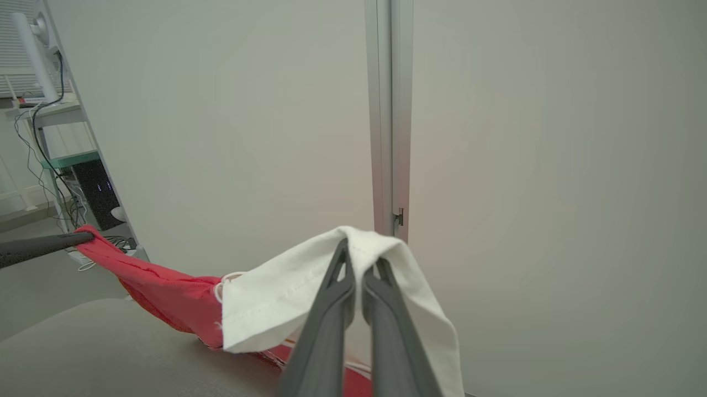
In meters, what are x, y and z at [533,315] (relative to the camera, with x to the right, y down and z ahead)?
(0.282, 0.148, 0.420)

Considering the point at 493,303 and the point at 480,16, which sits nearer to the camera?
the point at 480,16

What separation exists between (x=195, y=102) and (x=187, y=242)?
0.41 metres

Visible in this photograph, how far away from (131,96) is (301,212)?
0.55m

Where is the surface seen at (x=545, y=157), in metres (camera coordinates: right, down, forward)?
(0.246, -0.082, 0.344)

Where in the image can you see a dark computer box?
(93, 192)

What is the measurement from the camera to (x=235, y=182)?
61.5 centimetres

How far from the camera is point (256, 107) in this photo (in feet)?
1.70

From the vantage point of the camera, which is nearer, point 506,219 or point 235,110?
point 506,219

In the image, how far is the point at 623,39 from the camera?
27.3 centimetres

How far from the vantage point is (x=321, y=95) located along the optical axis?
0.45 m

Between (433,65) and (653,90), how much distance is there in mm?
245

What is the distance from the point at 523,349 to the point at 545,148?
1.075 ft

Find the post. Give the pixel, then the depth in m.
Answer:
(390,111), 0.414 m

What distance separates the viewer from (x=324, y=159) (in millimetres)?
492

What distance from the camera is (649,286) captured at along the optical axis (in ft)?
1.11

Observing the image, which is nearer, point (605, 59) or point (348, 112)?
point (605, 59)

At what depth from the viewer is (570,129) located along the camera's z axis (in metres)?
0.32

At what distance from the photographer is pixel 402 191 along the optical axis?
449 millimetres
